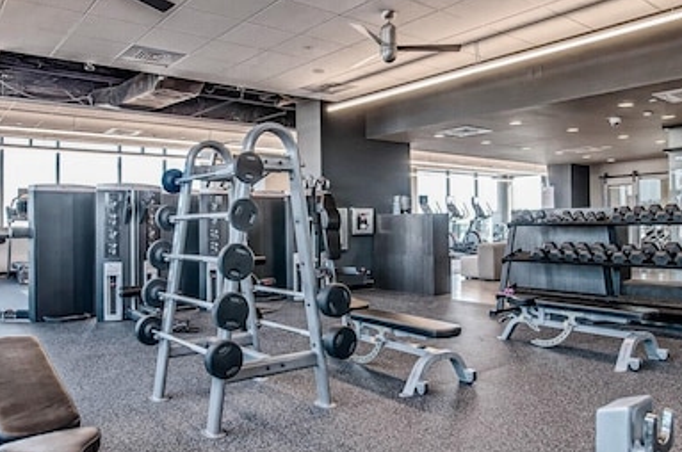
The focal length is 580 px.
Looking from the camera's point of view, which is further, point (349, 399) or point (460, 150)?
point (460, 150)

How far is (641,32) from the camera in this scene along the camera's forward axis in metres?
5.72

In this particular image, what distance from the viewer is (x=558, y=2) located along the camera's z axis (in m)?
5.07

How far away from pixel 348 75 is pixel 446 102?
1448 millimetres

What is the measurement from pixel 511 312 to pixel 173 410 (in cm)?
392

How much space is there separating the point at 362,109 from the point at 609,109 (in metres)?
3.66

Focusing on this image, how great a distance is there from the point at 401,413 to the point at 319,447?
0.64m

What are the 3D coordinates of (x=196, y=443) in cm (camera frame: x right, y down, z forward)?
(-70, 106, 286)

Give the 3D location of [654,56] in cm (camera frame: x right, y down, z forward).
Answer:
(312, -170, 569)

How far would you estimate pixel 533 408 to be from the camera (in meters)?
3.33

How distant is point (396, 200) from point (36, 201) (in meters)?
5.23

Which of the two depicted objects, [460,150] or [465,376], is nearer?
[465,376]

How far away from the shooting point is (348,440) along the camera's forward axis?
2.87m

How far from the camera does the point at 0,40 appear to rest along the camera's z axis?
584 cm

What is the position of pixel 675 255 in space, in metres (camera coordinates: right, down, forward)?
(3.00, 0.26, 5.19)

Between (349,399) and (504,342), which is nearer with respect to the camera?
(349,399)

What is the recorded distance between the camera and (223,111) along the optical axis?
9.69m

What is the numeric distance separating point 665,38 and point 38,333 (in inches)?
268

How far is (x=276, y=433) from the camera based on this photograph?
9.80 ft

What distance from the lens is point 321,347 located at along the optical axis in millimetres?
3410

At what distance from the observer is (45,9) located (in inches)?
200

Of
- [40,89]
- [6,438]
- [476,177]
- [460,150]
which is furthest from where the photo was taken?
[476,177]

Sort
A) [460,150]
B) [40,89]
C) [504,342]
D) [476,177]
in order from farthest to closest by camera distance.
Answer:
[476,177] > [460,150] > [40,89] > [504,342]
